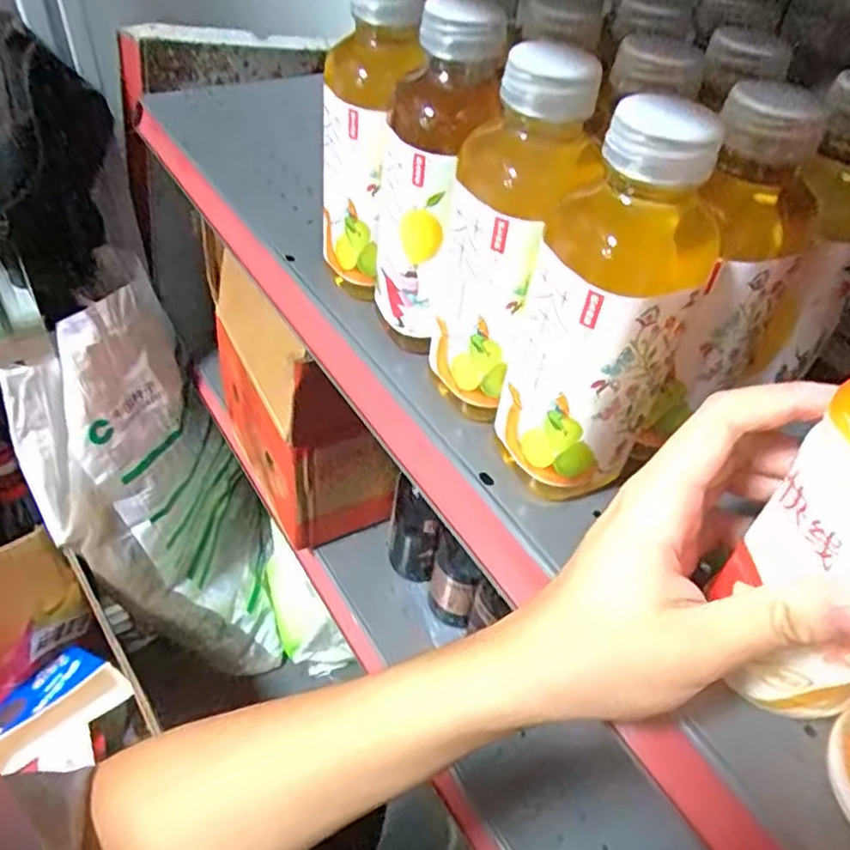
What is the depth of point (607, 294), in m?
0.266
